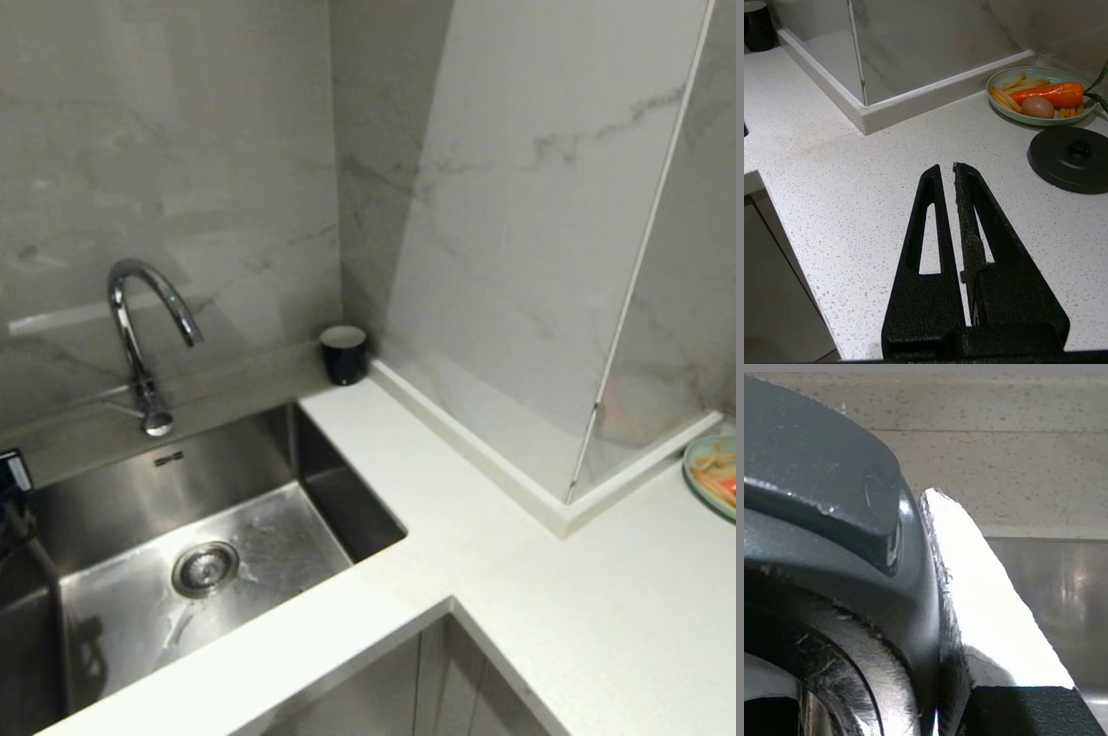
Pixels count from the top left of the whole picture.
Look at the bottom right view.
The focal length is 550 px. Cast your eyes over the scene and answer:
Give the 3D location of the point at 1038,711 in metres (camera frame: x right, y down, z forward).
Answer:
(0.015, 0.022, 0.082)

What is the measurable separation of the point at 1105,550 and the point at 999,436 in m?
0.098

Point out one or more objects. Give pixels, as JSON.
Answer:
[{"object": "loop handle", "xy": [779, 569]}]

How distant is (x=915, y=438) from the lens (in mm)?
375

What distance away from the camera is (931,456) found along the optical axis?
0.371 meters

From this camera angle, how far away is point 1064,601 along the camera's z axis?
0.376 meters

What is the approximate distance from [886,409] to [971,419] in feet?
0.189

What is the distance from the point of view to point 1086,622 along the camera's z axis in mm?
396

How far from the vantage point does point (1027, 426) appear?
0.376 meters

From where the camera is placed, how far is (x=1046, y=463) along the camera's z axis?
37.3 centimetres

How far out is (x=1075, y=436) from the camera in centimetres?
37.8

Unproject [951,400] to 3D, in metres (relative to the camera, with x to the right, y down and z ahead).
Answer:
(0.015, -0.103, 0.373)

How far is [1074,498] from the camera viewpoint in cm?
36.5
